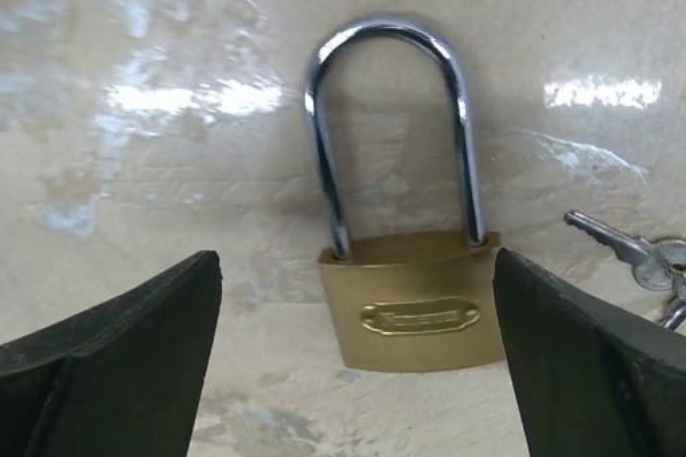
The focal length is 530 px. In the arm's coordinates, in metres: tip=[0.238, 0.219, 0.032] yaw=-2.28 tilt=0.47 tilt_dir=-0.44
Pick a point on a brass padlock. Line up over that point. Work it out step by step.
Brass padlock: at (409, 296)
Going straight down, the gripper lands at: (367, 226)
Gap right in the image ~ 0.015 m
Gap up in the image ~ -0.019 m
Image right, in the arm's axes = (cos(yaw), sin(yaw)) = (cos(-2.28), sin(-2.28)) = (-0.651, -0.759)
Image up, in the arm's axes = (-sin(yaw), cos(yaw)) = (0.759, -0.651)
Move = gap right * image right + gap up * image up = 0.015 * (-0.651, -0.759) + (-0.019) * (0.759, -0.651) = (-0.024, 0.001) m
New position = tip + move = (0.238, 0.219) + (-0.024, 0.001) = (0.214, 0.220) m
Length of the move = sqrt((-0.024)**2 + 0.001**2) = 0.024 m
Lined up to begin with (within 0.02 m)? 0.024 >= 0.02, so no
